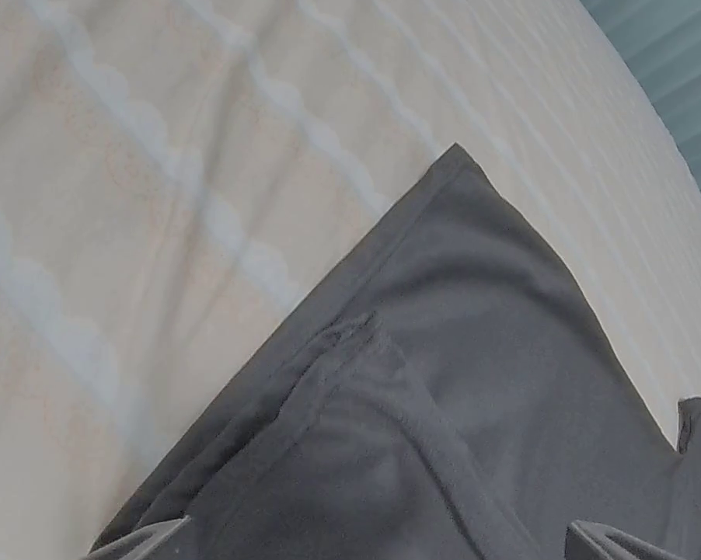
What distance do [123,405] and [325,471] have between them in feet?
0.247

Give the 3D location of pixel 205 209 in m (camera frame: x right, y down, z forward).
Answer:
(-0.058, -0.029, 0.160)

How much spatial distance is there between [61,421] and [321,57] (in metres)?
0.227

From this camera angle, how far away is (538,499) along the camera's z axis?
7.54 inches

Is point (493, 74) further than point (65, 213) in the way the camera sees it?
Yes

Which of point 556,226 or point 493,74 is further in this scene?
point 493,74

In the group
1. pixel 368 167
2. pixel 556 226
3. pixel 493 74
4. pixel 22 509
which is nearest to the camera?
pixel 22 509

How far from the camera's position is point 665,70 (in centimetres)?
110.7

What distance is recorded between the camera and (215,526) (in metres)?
0.114

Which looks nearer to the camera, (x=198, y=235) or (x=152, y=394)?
(x=152, y=394)

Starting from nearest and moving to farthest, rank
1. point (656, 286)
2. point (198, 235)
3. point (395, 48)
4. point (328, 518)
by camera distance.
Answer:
1. point (328, 518)
2. point (198, 235)
3. point (395, 48)
4. point (656, 286)

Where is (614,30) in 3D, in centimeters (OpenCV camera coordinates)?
(88.8, -90.0, 113.9)

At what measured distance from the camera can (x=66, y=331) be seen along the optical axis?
0.120m

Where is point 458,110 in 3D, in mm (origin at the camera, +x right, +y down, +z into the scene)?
(79, -129, 291)

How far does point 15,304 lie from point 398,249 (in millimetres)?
162

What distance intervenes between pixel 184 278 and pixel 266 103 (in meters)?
0.103

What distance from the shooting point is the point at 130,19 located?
0.173m

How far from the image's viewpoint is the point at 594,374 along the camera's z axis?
26.0 cm

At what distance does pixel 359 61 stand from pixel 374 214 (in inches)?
4.56

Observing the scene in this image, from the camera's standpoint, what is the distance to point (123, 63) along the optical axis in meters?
0.164

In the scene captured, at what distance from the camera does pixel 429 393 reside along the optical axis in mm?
178

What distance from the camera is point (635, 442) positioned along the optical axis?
0.885 feet

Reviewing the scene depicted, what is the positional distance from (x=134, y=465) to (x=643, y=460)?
1.206ft
